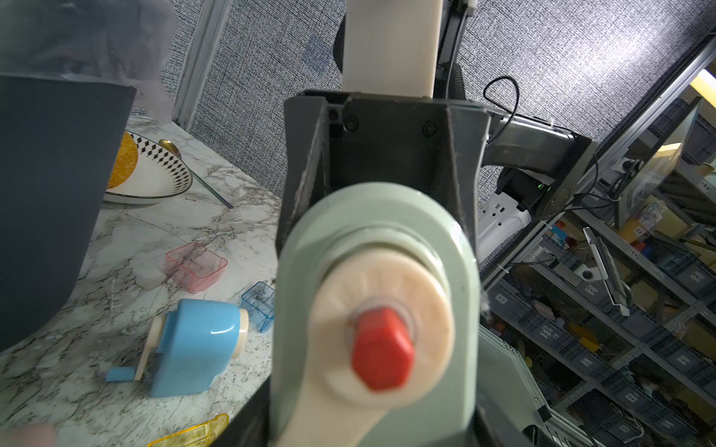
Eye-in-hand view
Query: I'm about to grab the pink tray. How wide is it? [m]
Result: 0.074
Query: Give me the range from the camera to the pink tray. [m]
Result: 0.360
